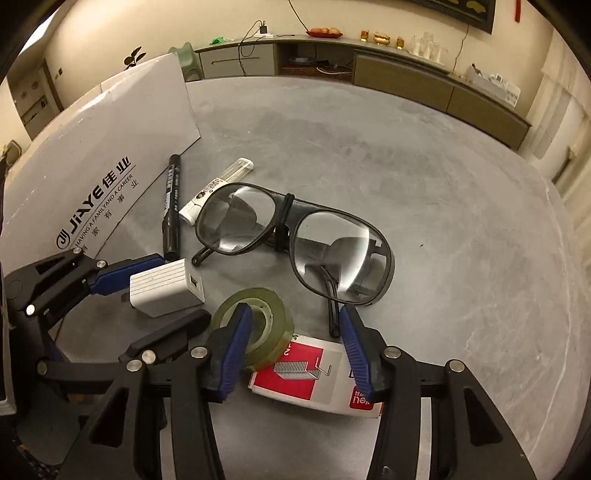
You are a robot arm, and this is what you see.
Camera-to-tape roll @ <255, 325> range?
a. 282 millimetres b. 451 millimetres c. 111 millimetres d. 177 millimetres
c.
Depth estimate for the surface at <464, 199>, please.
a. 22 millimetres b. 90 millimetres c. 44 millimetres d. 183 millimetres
d.
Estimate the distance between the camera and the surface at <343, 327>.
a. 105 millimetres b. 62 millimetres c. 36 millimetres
a.
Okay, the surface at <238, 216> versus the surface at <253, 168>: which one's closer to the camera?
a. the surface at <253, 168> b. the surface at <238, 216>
b.
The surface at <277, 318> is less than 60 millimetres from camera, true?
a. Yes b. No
b.
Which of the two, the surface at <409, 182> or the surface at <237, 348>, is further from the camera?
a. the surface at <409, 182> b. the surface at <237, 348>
a.
